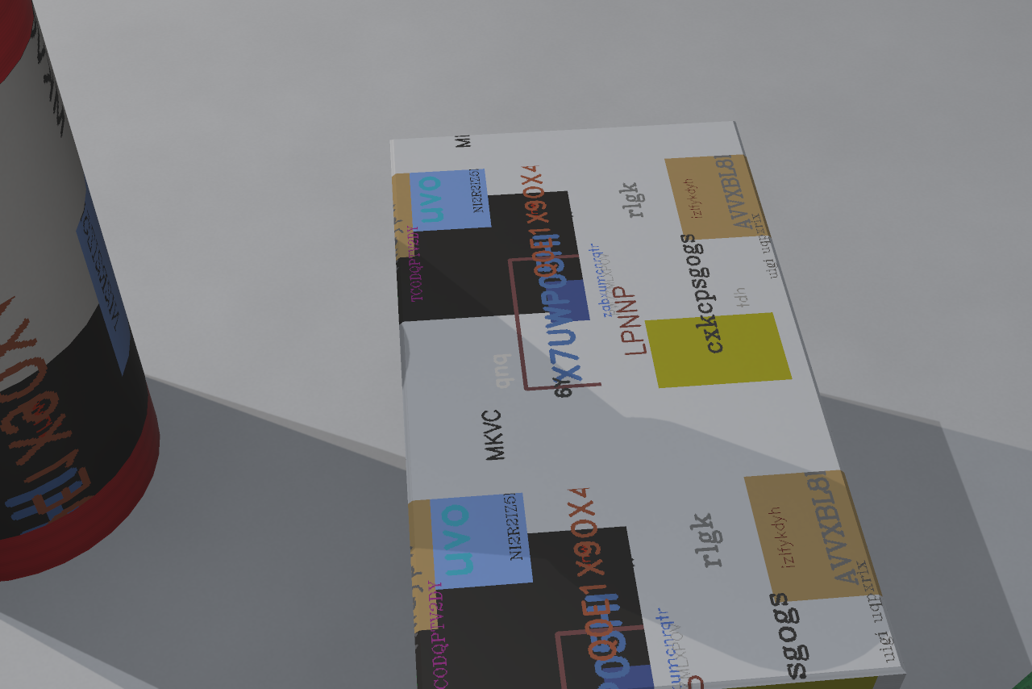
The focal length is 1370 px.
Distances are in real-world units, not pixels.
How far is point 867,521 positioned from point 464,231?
118 millimetres

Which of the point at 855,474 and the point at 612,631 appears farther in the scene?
the point at 855,474

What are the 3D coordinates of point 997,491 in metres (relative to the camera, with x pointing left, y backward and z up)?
(-0.110, -0.314, -0.034)

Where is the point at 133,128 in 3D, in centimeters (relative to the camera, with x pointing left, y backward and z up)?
(11.0, -39.7, 6.2)

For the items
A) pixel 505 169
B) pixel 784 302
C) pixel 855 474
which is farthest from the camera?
pixel 855 474

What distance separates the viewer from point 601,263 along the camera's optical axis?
0.832 ft

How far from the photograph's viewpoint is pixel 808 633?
0.666 feet

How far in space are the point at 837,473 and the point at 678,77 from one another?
8.56 inches

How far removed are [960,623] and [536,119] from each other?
0.19 m

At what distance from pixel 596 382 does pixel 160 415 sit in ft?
0.44

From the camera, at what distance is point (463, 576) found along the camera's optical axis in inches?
8.23

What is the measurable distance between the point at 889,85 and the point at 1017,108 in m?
0.04

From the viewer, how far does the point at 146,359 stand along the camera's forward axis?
13.32 inches

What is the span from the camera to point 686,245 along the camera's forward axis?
0.26 meters

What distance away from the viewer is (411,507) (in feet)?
0.71

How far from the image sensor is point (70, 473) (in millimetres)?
283

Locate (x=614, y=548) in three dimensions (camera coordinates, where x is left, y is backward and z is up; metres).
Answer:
(-0.015, -0.213, -0.031)

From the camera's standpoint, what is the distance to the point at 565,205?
0.26 m

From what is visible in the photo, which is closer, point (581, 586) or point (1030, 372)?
point (581, 586)

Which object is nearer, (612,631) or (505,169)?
(612,631)

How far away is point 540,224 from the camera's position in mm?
260

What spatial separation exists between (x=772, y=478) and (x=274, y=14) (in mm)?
273

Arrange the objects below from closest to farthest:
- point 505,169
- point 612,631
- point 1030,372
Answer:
point 612,631 → point 505,169 → point 1030,372
